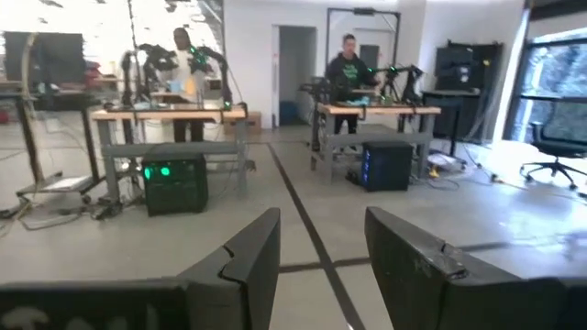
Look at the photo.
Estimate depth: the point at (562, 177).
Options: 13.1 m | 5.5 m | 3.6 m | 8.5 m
3.6 m
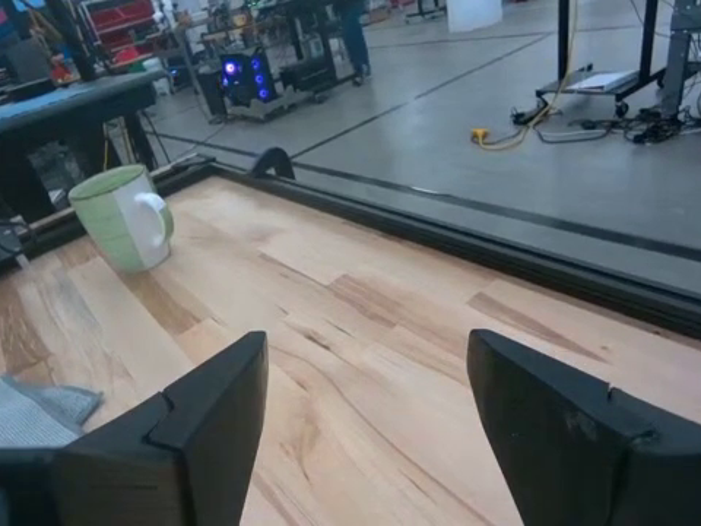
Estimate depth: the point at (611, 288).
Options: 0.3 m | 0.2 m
0.3 m
